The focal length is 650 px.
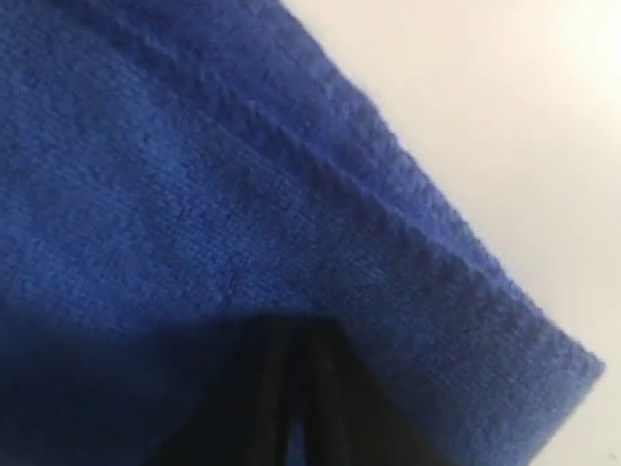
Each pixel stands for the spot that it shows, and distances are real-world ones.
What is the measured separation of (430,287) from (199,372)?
44mm

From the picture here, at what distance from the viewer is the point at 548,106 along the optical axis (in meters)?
0.124

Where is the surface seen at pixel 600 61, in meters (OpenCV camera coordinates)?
(0.055, -0.032, 0.124)

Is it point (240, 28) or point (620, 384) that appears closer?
point (240, 28)

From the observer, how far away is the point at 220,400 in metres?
0.088

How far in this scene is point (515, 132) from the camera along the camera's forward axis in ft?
0.405

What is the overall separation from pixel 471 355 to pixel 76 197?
7.6 centimetres

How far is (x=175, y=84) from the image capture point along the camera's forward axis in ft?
0.342

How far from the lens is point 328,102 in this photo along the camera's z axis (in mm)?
113

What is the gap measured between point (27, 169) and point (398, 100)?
2.50 inches

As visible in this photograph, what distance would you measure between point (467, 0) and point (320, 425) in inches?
2.98

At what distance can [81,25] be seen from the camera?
0.101 m

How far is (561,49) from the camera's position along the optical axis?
0.122 meters

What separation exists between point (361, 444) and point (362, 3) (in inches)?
2.78

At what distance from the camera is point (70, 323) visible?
4.38 inches

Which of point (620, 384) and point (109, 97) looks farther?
point (620, 384)

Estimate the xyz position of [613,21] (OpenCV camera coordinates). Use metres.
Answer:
(0.057, -0.039, 0.122)

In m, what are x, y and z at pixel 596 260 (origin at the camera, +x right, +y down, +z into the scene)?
(0.058, 0.006, 0.135)

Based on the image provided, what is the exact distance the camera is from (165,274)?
112 mm

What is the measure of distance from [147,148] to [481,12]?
0.207 ft
